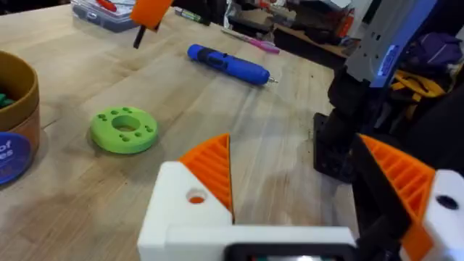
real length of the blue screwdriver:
0.24 m.
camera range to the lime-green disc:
0.39 m.
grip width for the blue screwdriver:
0.04 m.
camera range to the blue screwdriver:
0.61 m.
